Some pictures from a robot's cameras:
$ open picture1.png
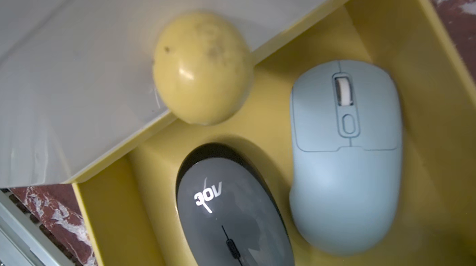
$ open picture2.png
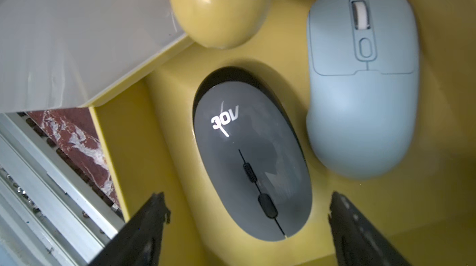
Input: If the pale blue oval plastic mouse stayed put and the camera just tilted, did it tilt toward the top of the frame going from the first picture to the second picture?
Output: No.
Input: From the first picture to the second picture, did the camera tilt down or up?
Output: Down.
